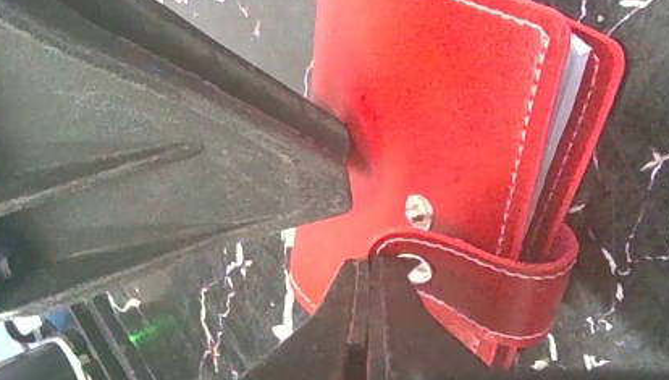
(1) Compare the depth of the spot at pixel 164,209 and the spot at pixel 50,39. Which is farther?
Solution: The spot at pixel 164,209.
(2) Compute the norm of the vector from the spot at pixel 50,39 to the spot at pixel 164,209. Round it.
Solution: 4 cm.
(3) Please tell me whether the spot at pixel 661,38 or the spot at pixel 154,49 is farther from the camera.
Solution: The spot at pixel 154,49.
(4) Any idea how far the spot at pixel 568,73 is from the spot at pixel 214,191? Round it.
Solution: 8 cm.
(5) How far apart, point to point, are the spot at pixel 661,38 and the spot at pixel 154,49? Round it.
Solution: 10 cm.
(6) Is the spot at pixel 214,191 further back in the scene than the spot at pixel 568,73? Write 1 for yes and 0 for no.
Solution: 1
(7) What's the distance from my viewpoint to the spot at pixel 660,193? Round it.
Solution: 13 cm.
